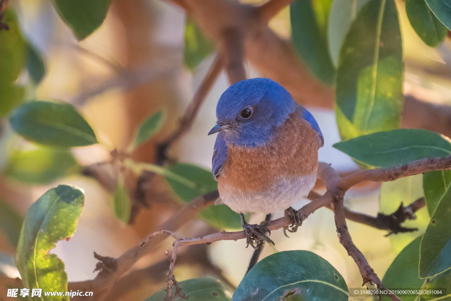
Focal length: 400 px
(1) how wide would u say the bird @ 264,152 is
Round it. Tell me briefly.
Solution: From the image, the width of the bird @ 264,152 is estimated at 3 inches.
